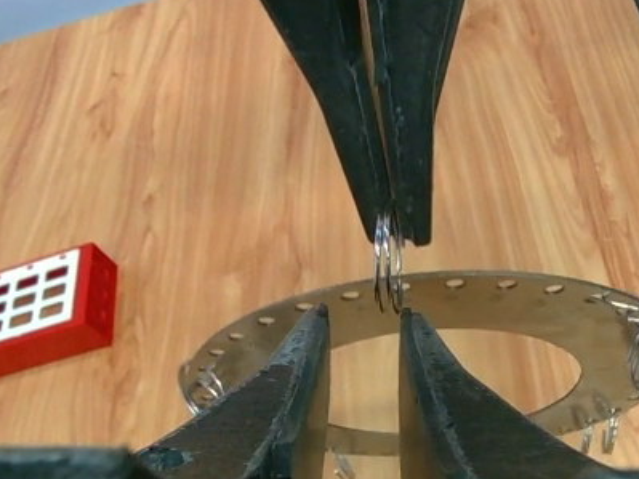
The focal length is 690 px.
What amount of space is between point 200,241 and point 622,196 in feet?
0.90

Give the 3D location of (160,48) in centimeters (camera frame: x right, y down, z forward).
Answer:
(-14.1, -17.1, 63.2)

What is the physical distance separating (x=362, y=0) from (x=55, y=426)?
389 mm

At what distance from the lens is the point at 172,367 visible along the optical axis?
0.43 m

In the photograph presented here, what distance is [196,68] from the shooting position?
59.8 cm

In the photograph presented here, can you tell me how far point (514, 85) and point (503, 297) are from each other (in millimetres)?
340

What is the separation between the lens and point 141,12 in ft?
2.23

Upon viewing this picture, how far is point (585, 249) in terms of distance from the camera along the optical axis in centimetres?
38.0

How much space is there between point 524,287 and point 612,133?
30.2 centimetres

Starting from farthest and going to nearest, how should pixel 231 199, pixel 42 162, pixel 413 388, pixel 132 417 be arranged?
1. pixel 42 162
2. pixel 231 199
3. pixel 132 417
4. pixel 413 388

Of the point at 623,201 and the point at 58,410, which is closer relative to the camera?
the point at 623,201

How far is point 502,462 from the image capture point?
0.239 feet

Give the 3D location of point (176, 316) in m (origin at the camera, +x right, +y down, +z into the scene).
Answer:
(-0.090, 0.049, 0.450)

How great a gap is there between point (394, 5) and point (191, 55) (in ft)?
1.73

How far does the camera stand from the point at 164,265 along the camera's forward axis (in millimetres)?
480

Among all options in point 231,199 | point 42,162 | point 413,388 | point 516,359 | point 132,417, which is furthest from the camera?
point 42,162

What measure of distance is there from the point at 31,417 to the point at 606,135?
1.310 feet

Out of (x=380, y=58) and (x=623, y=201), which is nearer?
(x=380, y=58)

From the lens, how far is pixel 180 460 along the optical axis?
0.07 meters

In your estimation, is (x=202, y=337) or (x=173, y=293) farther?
(x=173, y=293)

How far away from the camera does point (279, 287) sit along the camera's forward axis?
436 millimetres

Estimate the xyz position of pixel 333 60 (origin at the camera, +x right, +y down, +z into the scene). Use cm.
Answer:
(0.3, -3.1, 11.9)

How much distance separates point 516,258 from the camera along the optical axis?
1.285 ft
